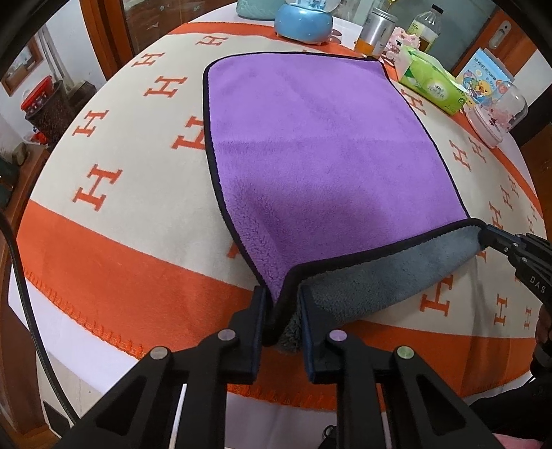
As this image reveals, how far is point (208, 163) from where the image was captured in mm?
176

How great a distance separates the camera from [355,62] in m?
0.275

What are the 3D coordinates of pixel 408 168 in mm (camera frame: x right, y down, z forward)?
(144, -63, 207)

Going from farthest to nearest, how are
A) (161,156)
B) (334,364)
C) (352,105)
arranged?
(352,105)
(161,156)
(334,364)

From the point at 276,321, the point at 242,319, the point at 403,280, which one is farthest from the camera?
the point at 403,280

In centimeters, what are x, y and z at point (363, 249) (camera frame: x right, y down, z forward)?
(7.0, 2.0, 16.7)

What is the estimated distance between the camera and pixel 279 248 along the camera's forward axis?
0.516 feet

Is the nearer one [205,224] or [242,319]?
[242,319]

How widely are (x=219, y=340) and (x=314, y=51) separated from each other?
40.1 cm

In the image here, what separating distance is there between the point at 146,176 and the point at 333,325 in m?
0.184

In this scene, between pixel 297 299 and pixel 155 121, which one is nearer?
pixel 297 299

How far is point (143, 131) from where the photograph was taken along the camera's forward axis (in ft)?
0.607

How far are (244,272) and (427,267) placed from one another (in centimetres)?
15.2

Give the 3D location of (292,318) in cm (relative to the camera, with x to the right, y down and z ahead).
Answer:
(0.9, 5.0, 11.2)

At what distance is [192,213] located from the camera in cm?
16.3

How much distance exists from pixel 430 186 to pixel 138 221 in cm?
29.3

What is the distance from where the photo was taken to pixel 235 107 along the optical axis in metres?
0.200

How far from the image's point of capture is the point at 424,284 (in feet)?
0.500

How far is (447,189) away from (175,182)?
0.977 feet

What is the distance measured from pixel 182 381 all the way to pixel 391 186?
0.220m

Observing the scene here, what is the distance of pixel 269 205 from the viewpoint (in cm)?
16.8

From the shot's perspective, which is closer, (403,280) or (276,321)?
(276,321)

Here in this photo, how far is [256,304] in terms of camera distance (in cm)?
9.8
